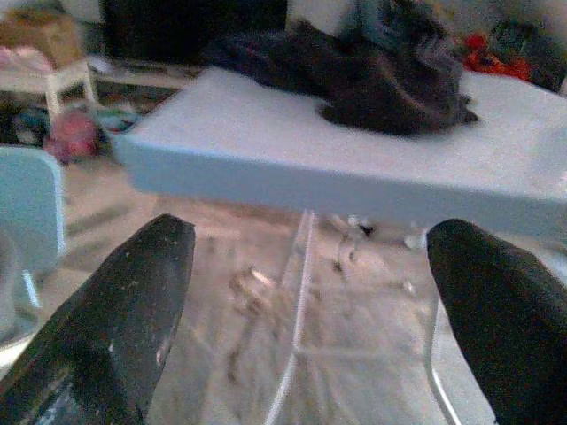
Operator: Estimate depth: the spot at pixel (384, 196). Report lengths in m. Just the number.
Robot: 0.281
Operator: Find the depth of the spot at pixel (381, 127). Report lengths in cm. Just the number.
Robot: 36.6
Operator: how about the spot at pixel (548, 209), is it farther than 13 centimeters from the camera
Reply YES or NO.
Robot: YES.
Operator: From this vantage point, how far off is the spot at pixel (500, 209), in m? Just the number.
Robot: 0.286
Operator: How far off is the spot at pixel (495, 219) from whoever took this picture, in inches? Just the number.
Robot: 11.4
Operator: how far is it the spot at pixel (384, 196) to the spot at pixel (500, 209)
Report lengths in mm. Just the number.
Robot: 95
